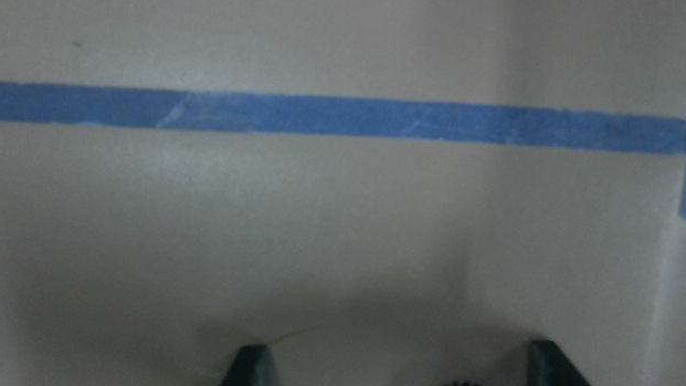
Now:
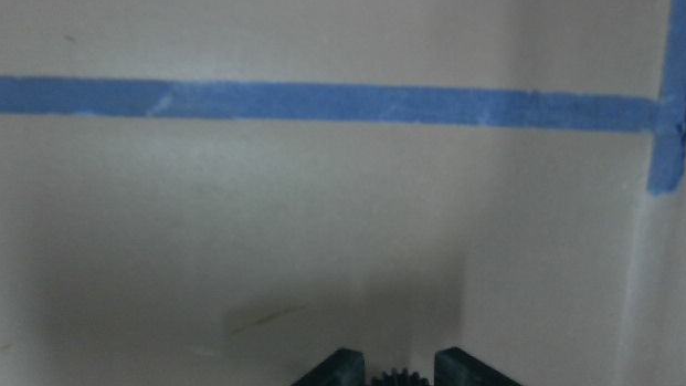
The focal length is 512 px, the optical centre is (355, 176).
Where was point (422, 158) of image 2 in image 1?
[445, 177]
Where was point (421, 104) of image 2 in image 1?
[446, 120]
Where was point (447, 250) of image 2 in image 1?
[469, 273]
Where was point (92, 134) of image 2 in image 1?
[98, 145]
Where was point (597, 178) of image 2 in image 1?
[626, 201]
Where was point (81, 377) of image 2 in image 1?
out of view
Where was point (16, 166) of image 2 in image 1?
[17, 177]
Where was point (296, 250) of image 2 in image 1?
[310, 270]
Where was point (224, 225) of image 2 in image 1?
[236, 242]
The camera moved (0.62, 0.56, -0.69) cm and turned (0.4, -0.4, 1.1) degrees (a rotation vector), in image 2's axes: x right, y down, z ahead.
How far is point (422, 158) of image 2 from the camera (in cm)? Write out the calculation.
In image 1: (445, 177)
Lens distortion: small
With the camera's turn undone = (445, 177) rotated by (-0.4, 0.4, -1.1) degrees = (449, 179)
Disparity in x = 449 - 422 = 27 px
Pixels from centre = 449 - 355 = 94 px
Depth = (focal length × move right - pixels from centre × move ahead) / disparity = (512 × 0.62 - 94 × (-0.69)) / 27 = (317.44 - (-64.86)) / 27 = 382.3 / 27 = 14.2 cm
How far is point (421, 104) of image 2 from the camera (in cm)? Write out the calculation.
In image 1: (446, 120)
Lens distortion: small
With the camera's turn undone = (446, 120) rotated by (-0.4, 0.4, -1.1) degrees = (449, 122)
Disparity in x = 449 - 421 = 28 px
Pixels from centre = 449 - 355 = 94 px
Depth = (focal length × move right - pixels from centre × move ahead) / disparity = (512 × 0.62 - 94 × (-0.69)) / 28 = (317.44 - (-64.86)) / 28 = 382.3 / 28 = 13.7 cm
